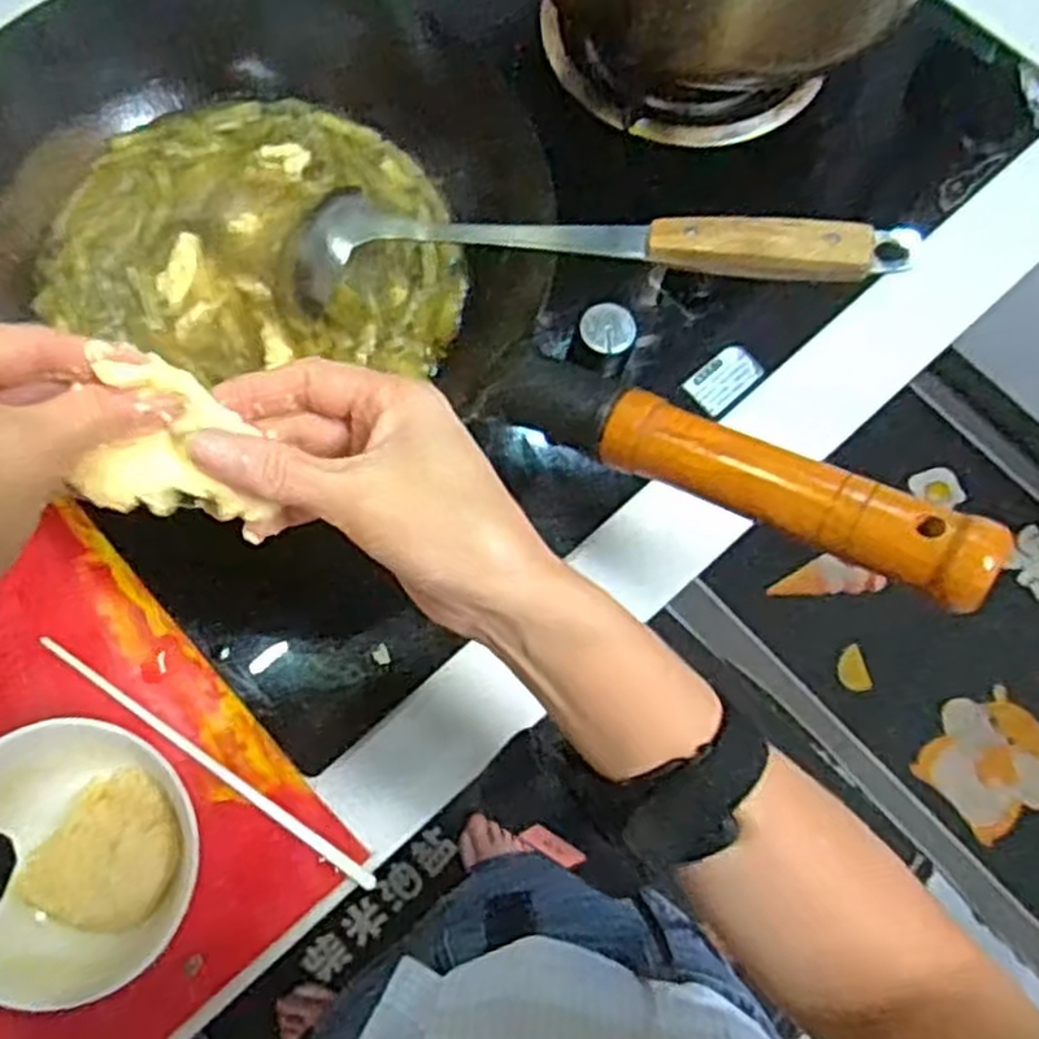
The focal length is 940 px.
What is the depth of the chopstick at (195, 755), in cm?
55.0
